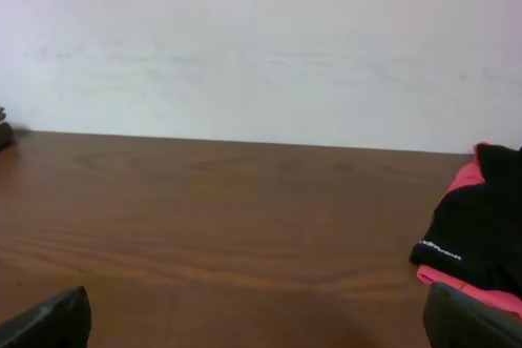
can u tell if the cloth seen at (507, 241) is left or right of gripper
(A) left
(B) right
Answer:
(B) right
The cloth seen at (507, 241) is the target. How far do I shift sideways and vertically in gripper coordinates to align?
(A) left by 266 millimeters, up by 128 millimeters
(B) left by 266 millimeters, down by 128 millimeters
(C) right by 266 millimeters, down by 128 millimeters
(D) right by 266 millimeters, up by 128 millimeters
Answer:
(C) right by 266 millimeters, down by 128 millimeters
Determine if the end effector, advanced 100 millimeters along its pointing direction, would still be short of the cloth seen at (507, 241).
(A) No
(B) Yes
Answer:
(B) Yes
